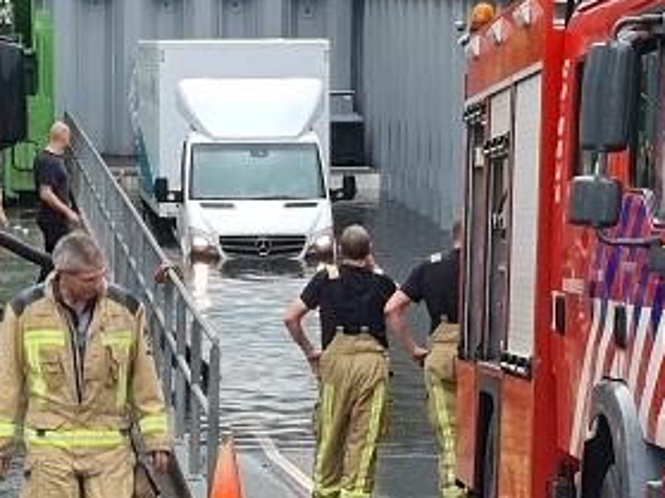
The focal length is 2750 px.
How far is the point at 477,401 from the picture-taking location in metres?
13.8

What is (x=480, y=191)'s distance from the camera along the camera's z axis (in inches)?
557

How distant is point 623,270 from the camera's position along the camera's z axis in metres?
10.3

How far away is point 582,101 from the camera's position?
1004cm

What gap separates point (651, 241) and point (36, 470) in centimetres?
255

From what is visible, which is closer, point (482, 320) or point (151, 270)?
point (482, 320)

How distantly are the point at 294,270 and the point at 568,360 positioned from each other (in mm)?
21445

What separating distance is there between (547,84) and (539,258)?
78 centimetres

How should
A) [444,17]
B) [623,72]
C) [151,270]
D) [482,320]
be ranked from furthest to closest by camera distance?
[444,17] → [151,270] → [482,320] → [623,72]

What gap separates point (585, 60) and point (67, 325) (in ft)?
7.38

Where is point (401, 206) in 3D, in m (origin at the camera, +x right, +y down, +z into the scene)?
(1.03, -0.64, 40.98)

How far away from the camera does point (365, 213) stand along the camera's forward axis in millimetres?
40405

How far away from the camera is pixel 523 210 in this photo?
41.1 feet

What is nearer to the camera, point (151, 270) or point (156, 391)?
point (156, 391)

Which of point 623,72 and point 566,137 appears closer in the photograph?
point 623,72

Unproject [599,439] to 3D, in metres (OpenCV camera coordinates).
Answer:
(1.02, 0.73, 10.58)

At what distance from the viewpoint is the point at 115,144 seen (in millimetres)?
47958

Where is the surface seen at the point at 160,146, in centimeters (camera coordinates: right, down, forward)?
(-225, -135, 3613)

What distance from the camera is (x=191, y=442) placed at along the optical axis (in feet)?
53.1

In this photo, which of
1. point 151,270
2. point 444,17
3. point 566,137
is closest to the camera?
point 566,137

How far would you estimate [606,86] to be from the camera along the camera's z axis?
31.9 ft

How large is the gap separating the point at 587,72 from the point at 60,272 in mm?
2133

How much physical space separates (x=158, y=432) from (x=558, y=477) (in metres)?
2.12
